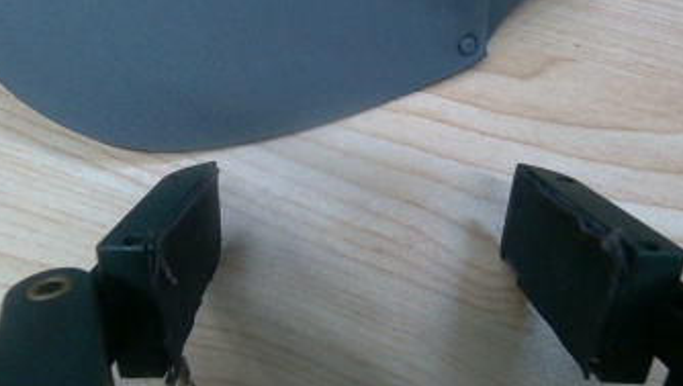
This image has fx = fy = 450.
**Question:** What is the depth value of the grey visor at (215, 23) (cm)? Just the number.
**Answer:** 11.0

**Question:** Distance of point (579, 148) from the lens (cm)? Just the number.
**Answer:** 12.3

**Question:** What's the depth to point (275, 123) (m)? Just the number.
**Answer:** 0.120

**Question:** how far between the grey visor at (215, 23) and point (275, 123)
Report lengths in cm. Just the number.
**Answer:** 3.0

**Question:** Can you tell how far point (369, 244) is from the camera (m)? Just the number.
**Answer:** 0.109

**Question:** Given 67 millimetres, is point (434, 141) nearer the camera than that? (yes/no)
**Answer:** No.

